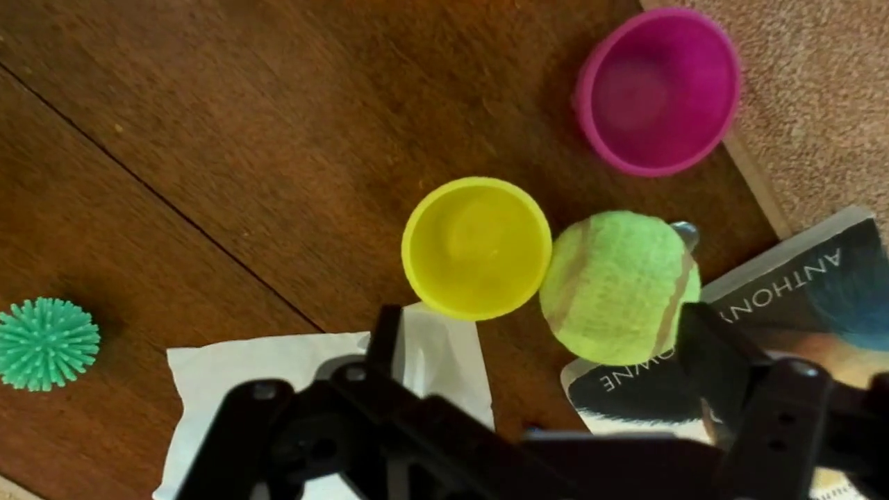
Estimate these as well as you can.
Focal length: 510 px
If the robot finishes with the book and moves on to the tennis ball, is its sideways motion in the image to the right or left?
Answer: left
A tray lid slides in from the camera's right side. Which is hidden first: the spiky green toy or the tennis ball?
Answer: the tennis ball
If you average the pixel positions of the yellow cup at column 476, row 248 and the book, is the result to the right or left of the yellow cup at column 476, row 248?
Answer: right
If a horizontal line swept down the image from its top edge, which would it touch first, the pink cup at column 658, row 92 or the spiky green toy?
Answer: the pink cup
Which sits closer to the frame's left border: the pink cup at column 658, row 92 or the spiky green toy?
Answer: the spiky green toy
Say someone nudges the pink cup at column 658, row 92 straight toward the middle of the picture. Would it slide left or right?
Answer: left
